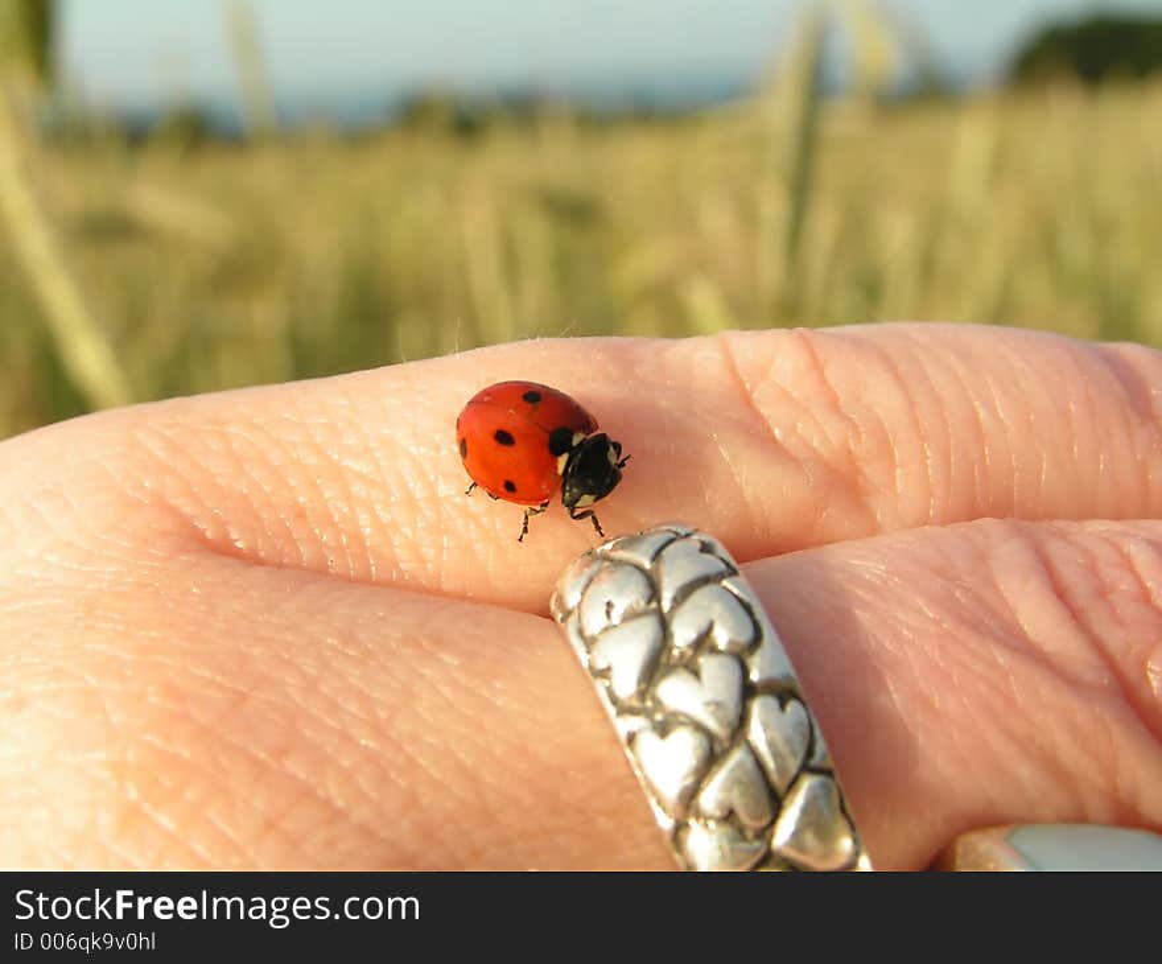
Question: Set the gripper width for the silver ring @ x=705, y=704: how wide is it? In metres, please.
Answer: 0.008 metres.

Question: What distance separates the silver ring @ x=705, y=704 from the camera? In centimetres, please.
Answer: 7.8 centimetres.

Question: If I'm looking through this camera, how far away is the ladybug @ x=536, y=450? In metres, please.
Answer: 0.089 metres.

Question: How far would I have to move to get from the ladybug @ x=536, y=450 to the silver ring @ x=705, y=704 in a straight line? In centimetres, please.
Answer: 1.7 centimetres.

